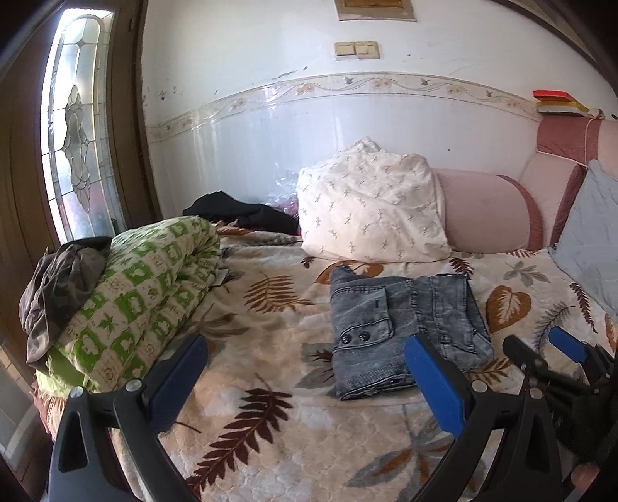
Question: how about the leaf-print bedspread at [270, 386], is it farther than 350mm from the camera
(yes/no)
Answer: no

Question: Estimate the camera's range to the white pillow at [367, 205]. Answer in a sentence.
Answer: The estimated depth of the white pillow at [367, 205] from the camera is 529mm.

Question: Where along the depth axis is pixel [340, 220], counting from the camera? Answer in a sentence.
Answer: From where the picture was taken, pixel [340, 220] is about 552mm away.

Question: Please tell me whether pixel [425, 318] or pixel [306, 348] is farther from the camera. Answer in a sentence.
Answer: Out of pixel [425, 318] and pixel [306, 348], the one further from the camera is pixel [306, 348].

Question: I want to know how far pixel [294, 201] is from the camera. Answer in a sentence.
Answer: As far as I can tell, pixel [294, 201] is 703mm from the camera.

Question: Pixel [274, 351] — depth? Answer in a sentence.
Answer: In camera coordinates, pixel [274, 351] has a depth of 330mm.

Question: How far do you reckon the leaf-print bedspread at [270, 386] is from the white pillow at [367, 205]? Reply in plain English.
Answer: Straight-line distance, the leaf-print bedspread at [270, 386] to the white pillow at [367, 205]: 434mm.

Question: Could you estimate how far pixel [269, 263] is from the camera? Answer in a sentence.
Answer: Pixel [269, 263] has a depth from the camera of 577mm.

